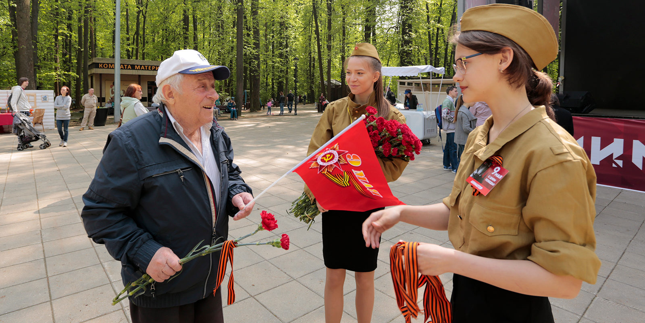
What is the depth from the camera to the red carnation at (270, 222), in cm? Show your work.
Edge pixels: (269, 212), (269, 231)
Real size across the view ≈ 9.1 cm
Size in pixels = 231 - 212 = 19 px
Focal length ≈ 390 px
Distance = focal length × real size / size in pixels = 390 × 9.1 / 19 = 186.8 cm
